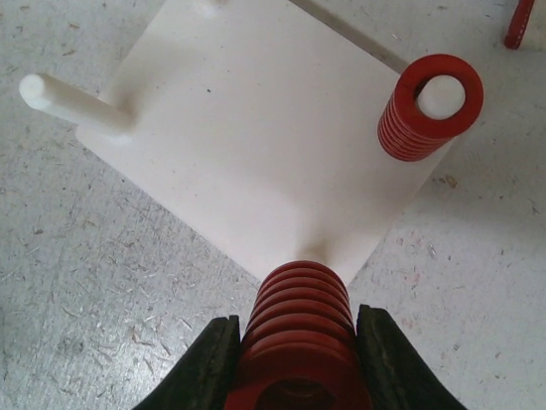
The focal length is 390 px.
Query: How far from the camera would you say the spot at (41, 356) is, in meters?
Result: Close to 0.217m.
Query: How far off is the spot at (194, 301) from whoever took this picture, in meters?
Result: 0.207m.
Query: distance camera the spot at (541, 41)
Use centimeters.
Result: Approximately 17.6cm.
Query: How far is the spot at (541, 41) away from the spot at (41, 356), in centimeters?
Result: They're about 30.6cm apart.
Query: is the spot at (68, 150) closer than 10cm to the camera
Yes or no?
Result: No
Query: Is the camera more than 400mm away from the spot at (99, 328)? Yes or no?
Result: No
